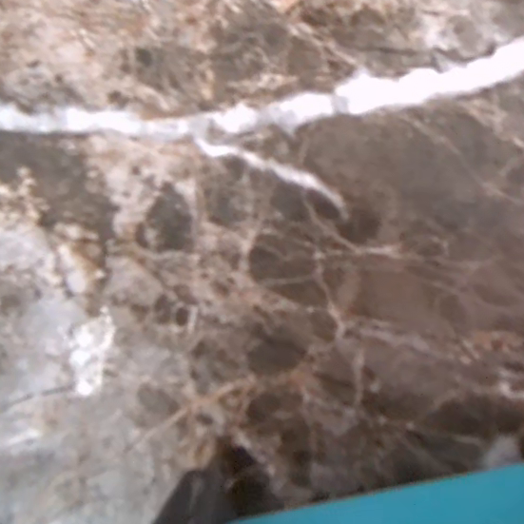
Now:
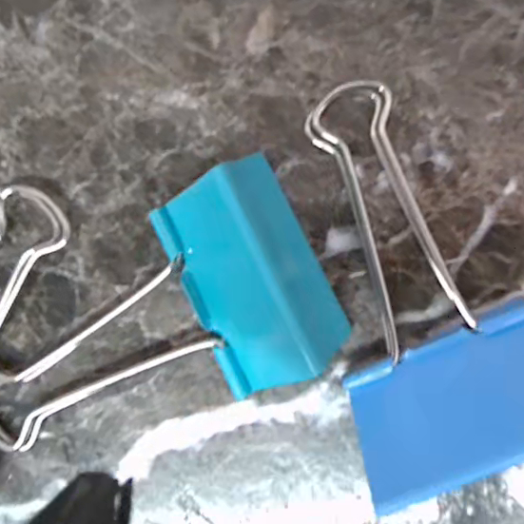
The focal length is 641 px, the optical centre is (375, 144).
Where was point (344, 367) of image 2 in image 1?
out of view
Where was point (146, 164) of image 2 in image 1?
out of view
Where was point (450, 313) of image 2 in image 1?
out of view
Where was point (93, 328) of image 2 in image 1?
out of view
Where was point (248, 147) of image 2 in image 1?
out of view
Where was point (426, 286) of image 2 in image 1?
out of view
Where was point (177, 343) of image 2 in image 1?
out of view
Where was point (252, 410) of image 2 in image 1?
out of view
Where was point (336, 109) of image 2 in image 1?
out of view
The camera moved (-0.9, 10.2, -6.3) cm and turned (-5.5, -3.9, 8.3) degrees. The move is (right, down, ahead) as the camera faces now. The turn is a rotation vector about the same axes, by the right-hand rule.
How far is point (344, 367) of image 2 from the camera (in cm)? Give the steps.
Same point in image 1: out of view, so can't triangulate
Estimated depth ≈ 16.8 cm
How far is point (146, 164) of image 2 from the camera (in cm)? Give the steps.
Same point in image 1: out of view, so can't triangulate
Estimated depth ≈ 17.0 cm
